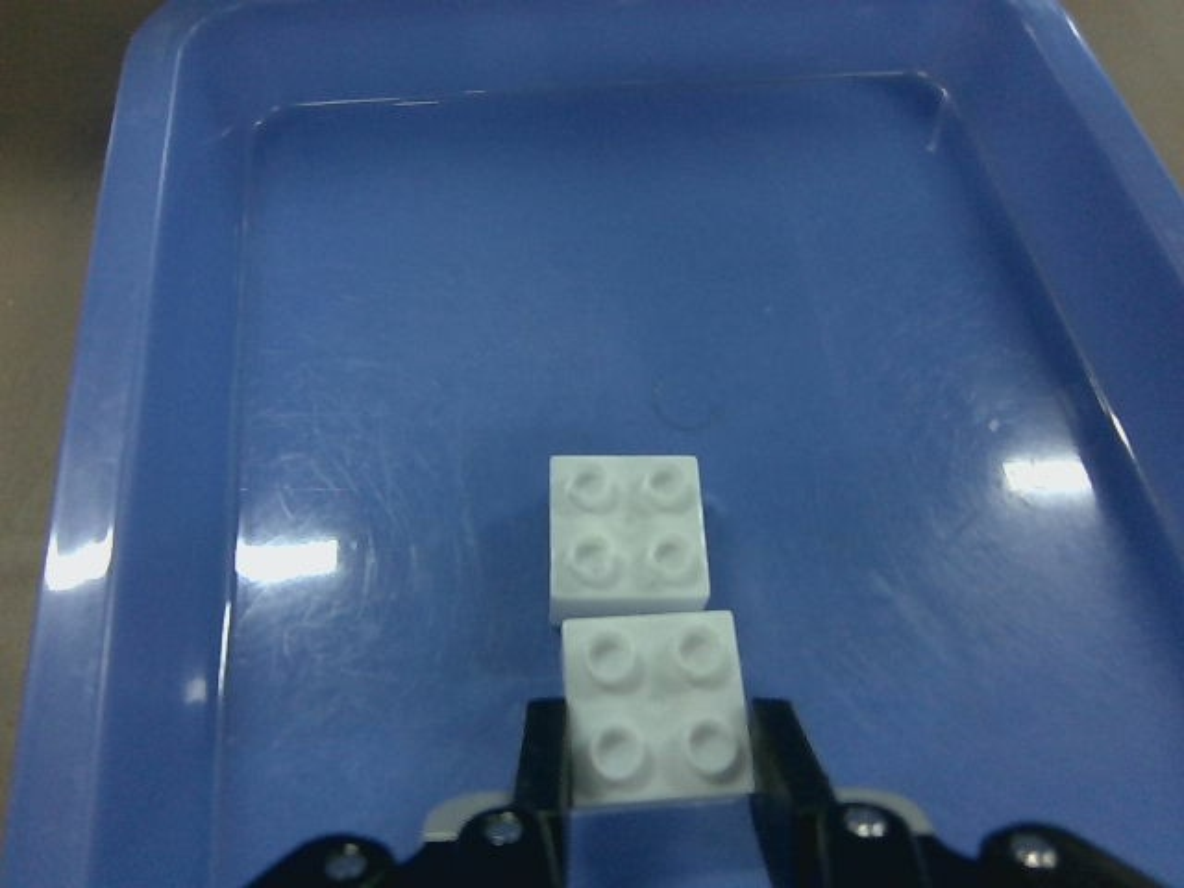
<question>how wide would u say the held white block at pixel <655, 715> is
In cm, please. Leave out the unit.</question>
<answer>3.1</answer>
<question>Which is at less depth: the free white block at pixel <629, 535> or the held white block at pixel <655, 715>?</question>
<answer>held white block</answer>
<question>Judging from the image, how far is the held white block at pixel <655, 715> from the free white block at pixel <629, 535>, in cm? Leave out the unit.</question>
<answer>4.0</answer>
